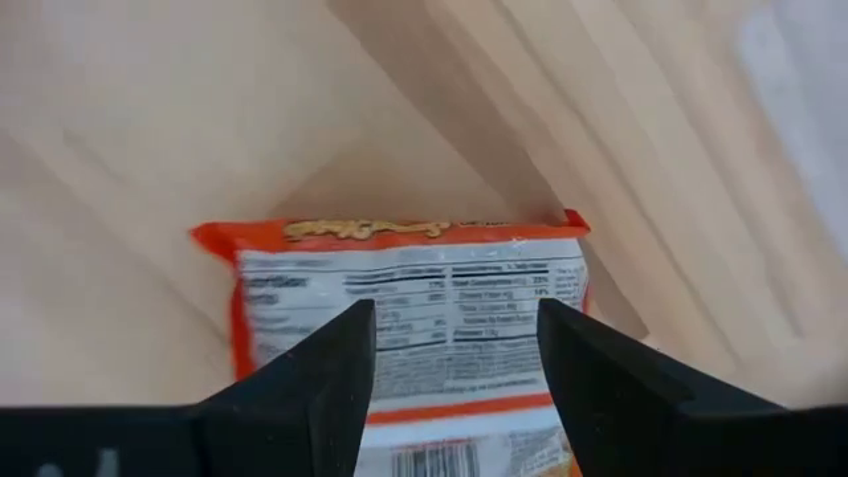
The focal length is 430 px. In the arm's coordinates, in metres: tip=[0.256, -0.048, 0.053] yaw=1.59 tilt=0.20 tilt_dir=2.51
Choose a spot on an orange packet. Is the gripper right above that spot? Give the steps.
Orange packet: pixel (412, 312)
Going straight down, the gripper lands at: (439, 274)
Gap right in the picture ~ -0.009 m
Gap up in the picture ~ -0.012 m
Picture right, in the arm's axes = (cos(yaw), sin(yaw)) = (cos(1.59), sin(1.59)) = (-0.019, 1.000)
Picture up, in the arm's axes = (-sin(yaw), cos(yaw)) = (-1.000, -0.019)
Move = gap right * picture right + gap up * picture up = -0.009 * (-0.019, 1.000) + (-0.012) * (-1.000, -0.019) = (0.012, -0.009) m
New position = tip + move = (0.256, -0.048) + (0.012, -0.009) = (0.268, -0.057) m
Length of the move = sqrt(0.012**2 + (-0.009)**2) = 0.015 m
Lined up (within 0.02 m)? 0.015 < 0.02, so yes
